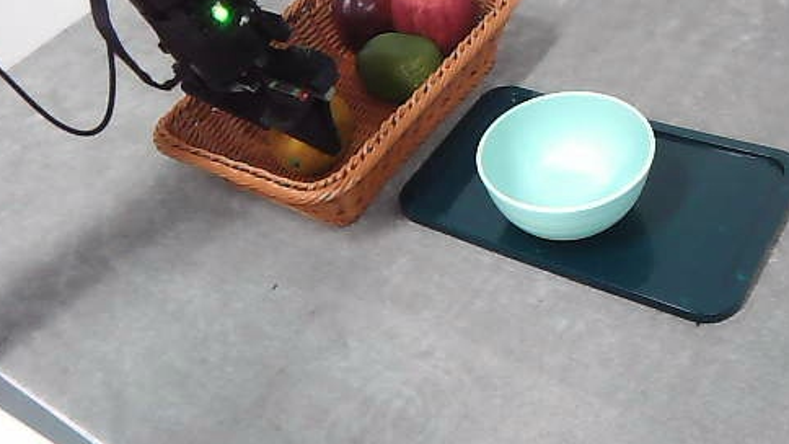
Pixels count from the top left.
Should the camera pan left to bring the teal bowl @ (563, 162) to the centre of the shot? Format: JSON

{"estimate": "no"}

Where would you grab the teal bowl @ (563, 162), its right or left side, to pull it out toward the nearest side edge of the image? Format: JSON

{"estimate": "right"}

